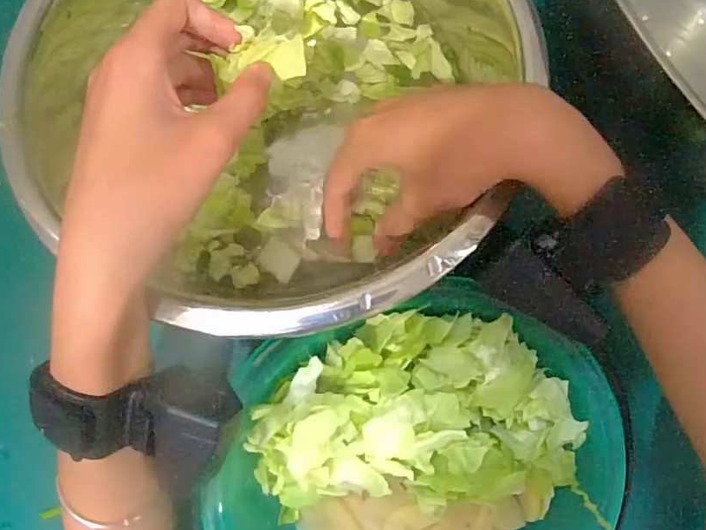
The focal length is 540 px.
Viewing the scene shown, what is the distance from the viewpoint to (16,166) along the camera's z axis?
0.237 metres

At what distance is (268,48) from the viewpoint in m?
0.224

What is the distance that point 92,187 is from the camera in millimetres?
178

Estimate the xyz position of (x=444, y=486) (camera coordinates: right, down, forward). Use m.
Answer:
(0.050, 0.120, 0.271)

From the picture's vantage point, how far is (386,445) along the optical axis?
259mm

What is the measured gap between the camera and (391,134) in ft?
0.797

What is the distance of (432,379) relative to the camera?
0.910 ft

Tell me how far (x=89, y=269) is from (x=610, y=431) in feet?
0.919

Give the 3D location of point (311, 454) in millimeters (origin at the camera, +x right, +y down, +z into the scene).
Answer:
(-20, 95, 257)

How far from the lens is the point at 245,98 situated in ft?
0.670

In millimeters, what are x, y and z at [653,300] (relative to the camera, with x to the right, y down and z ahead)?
(131, 16, 207)

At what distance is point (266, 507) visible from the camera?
12.85 inches

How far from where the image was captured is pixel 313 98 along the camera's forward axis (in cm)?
34.3

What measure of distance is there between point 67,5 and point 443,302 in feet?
0.906
